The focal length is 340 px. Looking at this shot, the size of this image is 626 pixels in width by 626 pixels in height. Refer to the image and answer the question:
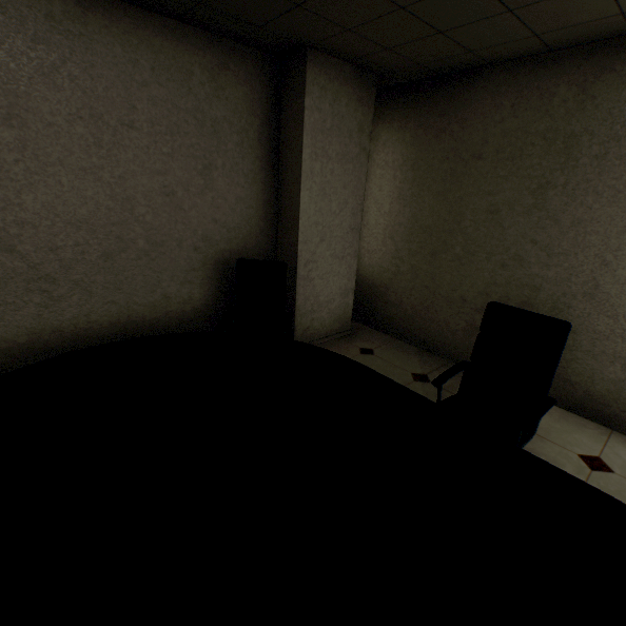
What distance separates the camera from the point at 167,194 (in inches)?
117

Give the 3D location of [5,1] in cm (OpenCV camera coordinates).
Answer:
(-189, -191, 204)

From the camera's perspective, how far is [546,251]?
313 centimetres

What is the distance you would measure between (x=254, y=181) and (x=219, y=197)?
16.9 inches

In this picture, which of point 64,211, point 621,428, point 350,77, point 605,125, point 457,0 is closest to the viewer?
point 457,0

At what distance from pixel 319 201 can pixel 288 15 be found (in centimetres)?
153

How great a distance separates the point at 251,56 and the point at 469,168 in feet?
7.78

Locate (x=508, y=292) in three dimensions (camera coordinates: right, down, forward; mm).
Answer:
(1963, -210, 3432)

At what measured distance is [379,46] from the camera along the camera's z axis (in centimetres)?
292

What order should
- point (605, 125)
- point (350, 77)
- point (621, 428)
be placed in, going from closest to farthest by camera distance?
1. point (605, 125)
2. point (621, 428)
3. point (350, 77)

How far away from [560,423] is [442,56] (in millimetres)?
3437

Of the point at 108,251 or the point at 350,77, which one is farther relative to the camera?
the point at 350,77

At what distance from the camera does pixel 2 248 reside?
92.7 inches

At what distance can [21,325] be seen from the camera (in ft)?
8.38

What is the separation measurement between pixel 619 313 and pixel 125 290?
4196mm

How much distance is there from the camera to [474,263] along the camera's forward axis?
11.9 feet

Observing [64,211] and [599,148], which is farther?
[599,148]

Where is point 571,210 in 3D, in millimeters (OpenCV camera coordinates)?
(2216, -884, 2939)

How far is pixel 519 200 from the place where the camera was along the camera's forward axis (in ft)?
10.6

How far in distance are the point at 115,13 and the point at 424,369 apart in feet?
13.4

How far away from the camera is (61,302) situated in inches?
106

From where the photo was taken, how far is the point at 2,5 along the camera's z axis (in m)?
2.03

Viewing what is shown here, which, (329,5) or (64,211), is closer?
(329,5)
